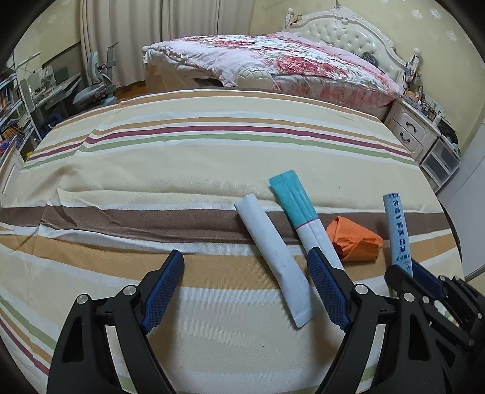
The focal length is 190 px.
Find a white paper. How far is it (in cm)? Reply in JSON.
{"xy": [293, 283], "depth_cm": 10.8}
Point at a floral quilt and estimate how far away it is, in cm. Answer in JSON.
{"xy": [302, 66], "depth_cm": 49.8}
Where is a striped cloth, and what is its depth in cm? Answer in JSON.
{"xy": [128, 182], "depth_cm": 15.1}
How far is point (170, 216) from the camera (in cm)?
13.5
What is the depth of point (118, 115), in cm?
22.8
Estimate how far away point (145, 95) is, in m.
0.270
